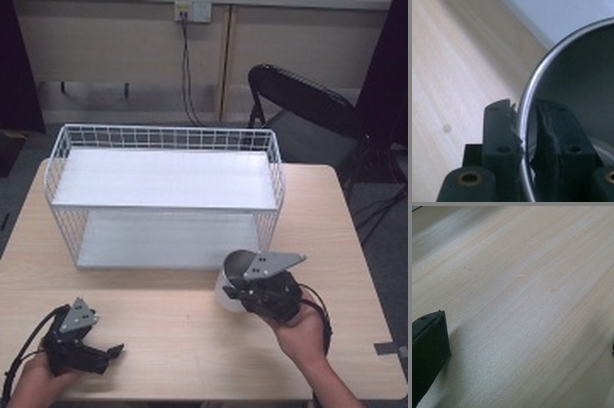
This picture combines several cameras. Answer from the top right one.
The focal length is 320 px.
- pixel (565, 91) vs pixel (427, 162) nearer camera: pixel (565, 91)
- larger camera distance pixel (519, 196) or pixel (550, 30): pixel (550, 30)
- farther from lens, pixel (497, 161) or pixel (549, 18): pixel (549, 18)
